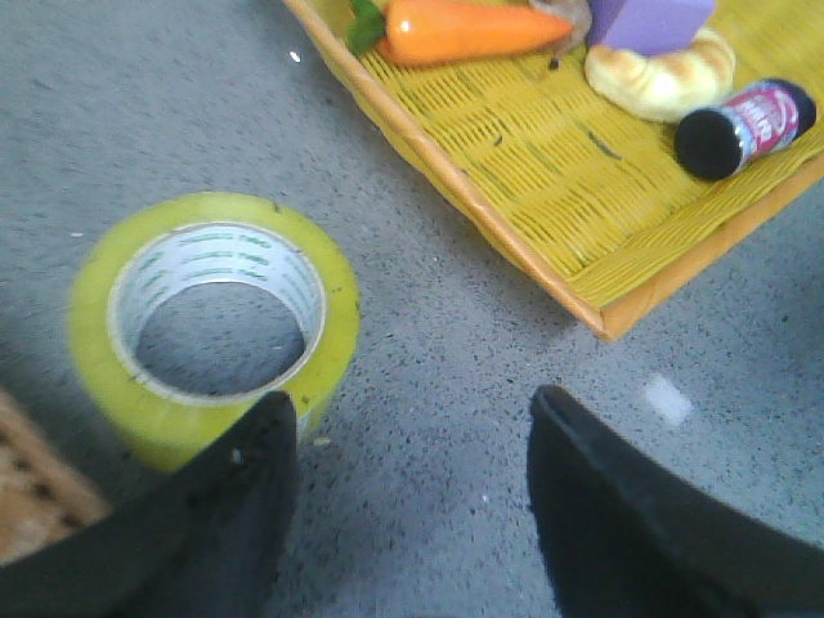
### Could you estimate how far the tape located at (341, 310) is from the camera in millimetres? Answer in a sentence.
From the viewpoint of this photo, the tape is 272 mm away.

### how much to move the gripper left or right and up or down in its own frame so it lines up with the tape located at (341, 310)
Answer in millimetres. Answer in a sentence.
The sideways and vertical offset from the gripper's axis to the tape located at (341, 310) is 28 mm left and 35 mm down.

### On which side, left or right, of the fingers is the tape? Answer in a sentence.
To center on the tape, the arm must translate left.

